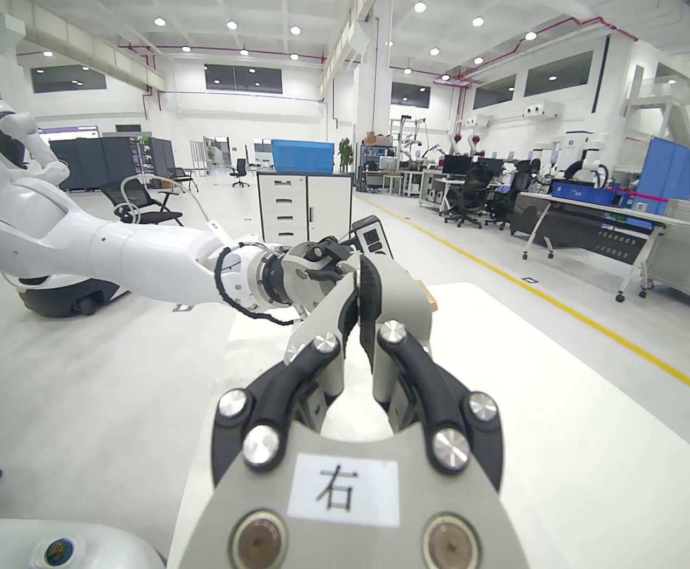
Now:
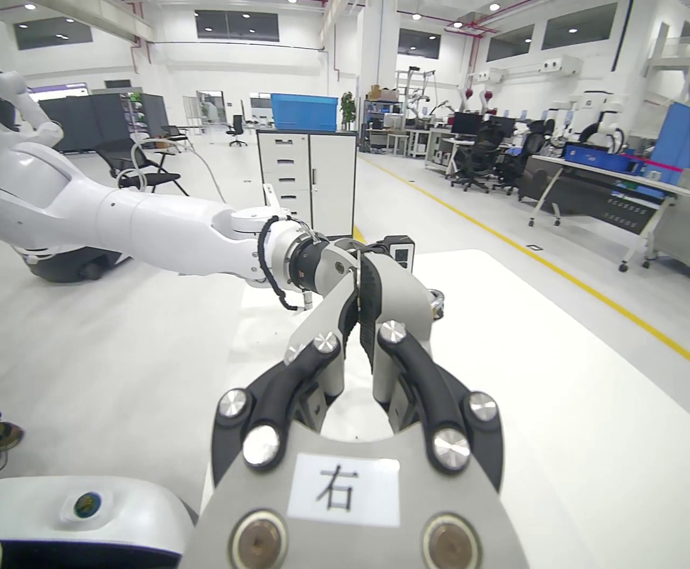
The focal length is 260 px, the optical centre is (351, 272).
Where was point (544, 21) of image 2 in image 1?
[525, 71]
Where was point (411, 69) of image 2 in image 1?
[403, 117]
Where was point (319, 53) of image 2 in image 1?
[319, 104]
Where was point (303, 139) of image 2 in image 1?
[301, 180]
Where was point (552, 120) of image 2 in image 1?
[537, 160]
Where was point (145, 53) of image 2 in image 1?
[156, 100]
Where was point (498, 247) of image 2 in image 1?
[494, 280]
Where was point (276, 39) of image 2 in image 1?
[279, 91]
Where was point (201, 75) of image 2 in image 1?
[209, 122]
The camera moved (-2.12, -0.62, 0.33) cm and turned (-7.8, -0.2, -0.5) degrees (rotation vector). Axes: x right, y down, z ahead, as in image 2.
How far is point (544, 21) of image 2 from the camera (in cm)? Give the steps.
Match in image 1: (525, 71)
Lens distortion: too large to triangulate
Depth by eye: about 486.4 cm
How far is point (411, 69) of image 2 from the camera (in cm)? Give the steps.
Match in image 1: (403, 117)
Lens distortion: too large to triangulate
Depth by eye: about 580.1 cm
